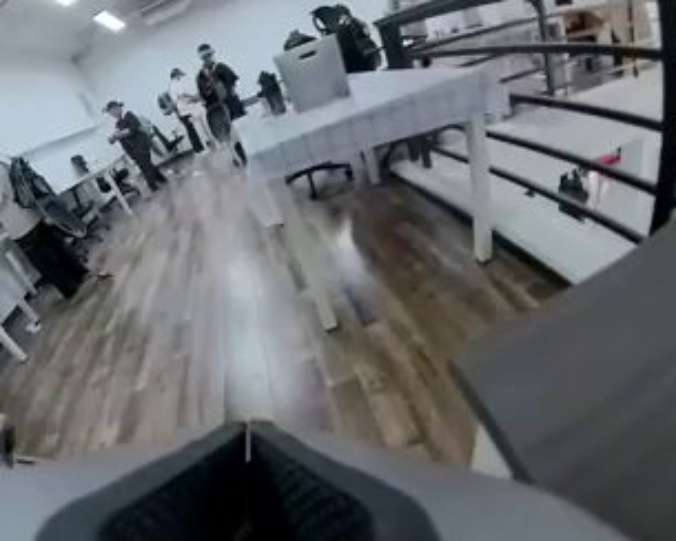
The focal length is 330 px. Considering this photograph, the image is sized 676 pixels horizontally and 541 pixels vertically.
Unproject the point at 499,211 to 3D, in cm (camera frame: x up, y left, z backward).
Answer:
(25.8, -74.3, -151.8)

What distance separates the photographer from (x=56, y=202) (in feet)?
6.86

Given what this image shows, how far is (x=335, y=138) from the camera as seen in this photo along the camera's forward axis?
3.078ft

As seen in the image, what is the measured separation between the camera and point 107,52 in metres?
4.43

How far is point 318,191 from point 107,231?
287.8 centimetres

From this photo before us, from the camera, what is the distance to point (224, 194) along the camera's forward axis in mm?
3219

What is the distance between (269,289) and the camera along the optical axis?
1.67 meters

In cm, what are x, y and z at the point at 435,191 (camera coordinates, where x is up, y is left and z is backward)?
(42.5, -54.5, -185.9)

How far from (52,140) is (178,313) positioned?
165.49 inches

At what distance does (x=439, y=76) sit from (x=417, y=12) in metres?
0.62

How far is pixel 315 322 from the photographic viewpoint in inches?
54.97

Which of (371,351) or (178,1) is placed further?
(178,1)

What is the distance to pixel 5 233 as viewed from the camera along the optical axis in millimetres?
1932

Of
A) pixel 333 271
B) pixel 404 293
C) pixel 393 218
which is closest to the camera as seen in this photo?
pixel 404 293

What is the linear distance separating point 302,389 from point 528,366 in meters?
1.01

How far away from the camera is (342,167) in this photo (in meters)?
2.58

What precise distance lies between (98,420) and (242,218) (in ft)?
5.79

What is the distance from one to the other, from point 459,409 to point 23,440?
75.76 inches

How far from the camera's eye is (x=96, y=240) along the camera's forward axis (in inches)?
133.40

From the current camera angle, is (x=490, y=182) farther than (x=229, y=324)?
Yes

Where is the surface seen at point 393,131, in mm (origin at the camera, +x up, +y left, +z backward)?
(411, -177, -984)

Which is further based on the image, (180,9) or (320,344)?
(180,9)

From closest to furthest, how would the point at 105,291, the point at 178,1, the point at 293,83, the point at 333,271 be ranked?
the point at 293,83 → the point at 333,271 → the point at 105,291 → the point at 178,1
